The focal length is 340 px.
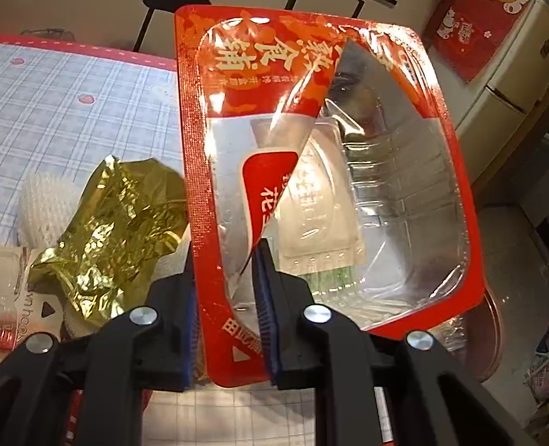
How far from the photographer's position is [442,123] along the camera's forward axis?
13.9 centimetres

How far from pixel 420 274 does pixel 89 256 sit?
0.201 m

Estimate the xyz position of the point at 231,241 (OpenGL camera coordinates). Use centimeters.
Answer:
(-1.3, -0.6, -10.7)

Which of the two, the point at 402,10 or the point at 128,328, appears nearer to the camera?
the point at 128,328

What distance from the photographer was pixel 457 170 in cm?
13.8

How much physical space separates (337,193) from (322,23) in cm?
7.3

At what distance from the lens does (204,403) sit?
0.837 ft

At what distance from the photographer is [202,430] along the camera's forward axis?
240 millimetres

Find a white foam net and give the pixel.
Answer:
[46,201]

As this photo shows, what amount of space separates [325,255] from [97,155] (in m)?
0.340

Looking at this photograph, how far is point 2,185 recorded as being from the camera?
280mm

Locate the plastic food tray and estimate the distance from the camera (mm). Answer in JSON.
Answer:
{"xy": [329, 168], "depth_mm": 136}

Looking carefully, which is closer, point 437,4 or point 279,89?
point 279,89

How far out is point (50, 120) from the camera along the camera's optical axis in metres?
0.359

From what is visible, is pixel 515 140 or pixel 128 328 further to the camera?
pixel 515 140

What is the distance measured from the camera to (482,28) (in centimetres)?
114.2

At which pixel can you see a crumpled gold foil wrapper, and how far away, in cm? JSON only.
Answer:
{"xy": [112, 234], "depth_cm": 21.5}

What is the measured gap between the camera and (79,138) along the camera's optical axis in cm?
36.4

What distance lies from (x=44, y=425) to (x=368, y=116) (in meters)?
0.154

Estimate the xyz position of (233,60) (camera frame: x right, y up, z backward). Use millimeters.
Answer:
(-14, 59, -112)
